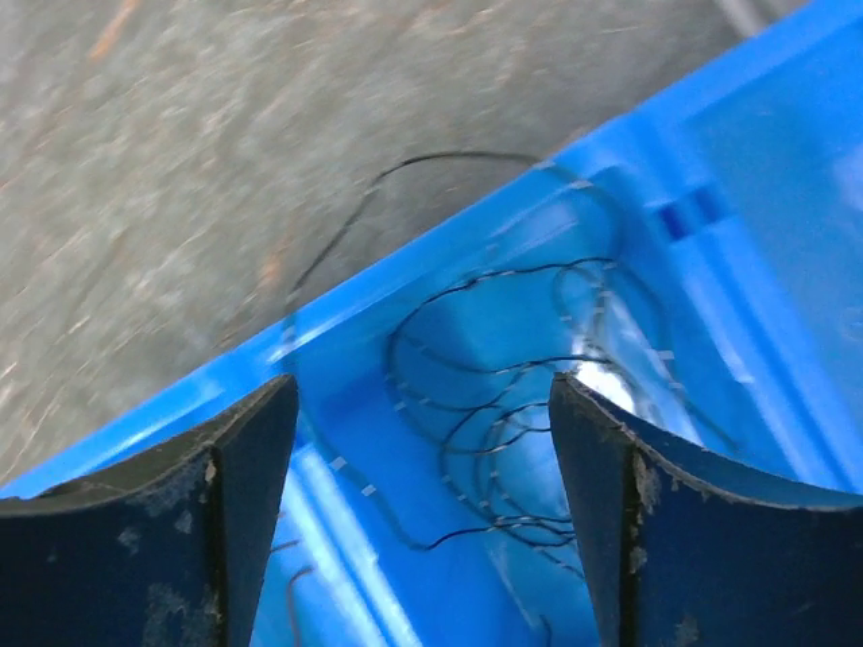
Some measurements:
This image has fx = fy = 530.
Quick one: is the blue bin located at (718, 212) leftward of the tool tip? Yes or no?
No

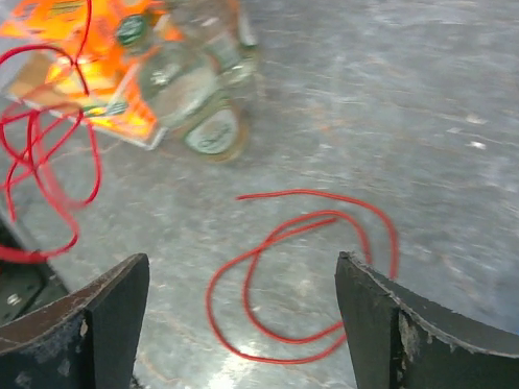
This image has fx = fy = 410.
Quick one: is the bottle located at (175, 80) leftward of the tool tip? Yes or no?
Yes

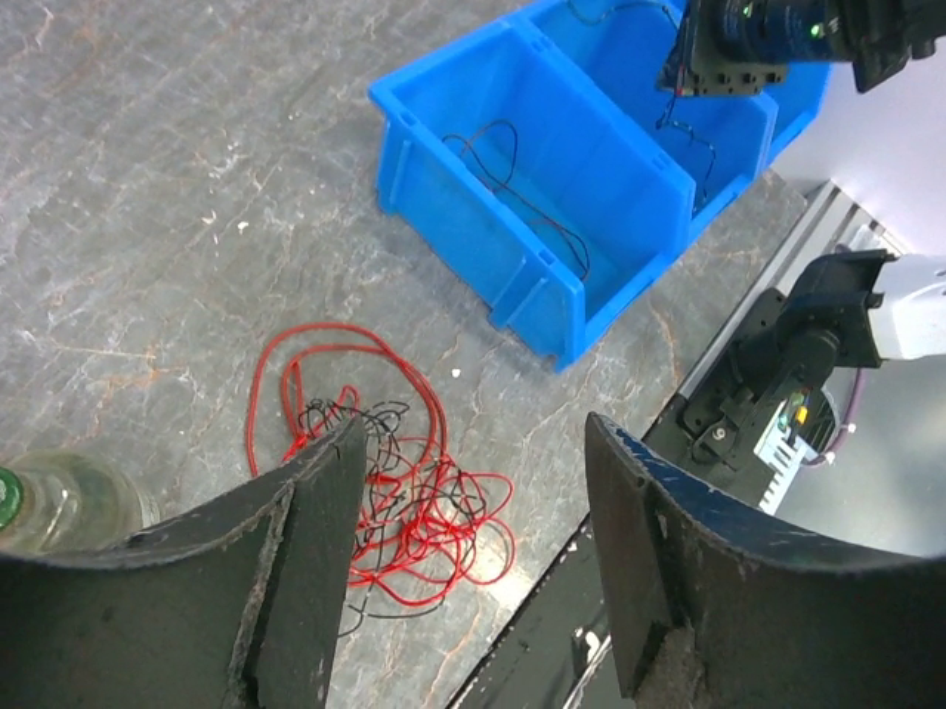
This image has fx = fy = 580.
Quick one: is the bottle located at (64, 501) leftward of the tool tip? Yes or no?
Yes

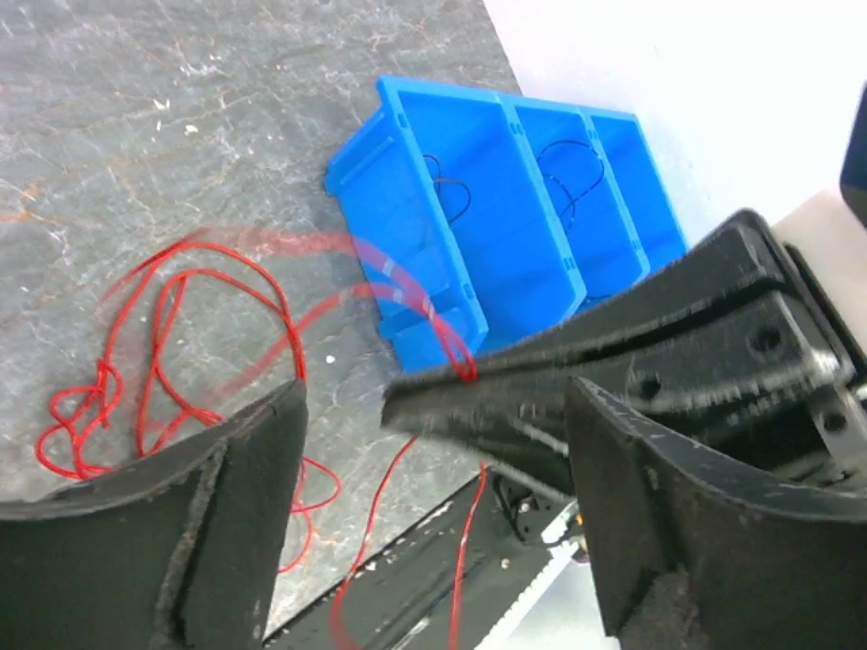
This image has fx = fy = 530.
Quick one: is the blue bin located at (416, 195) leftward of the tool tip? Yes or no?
Yes

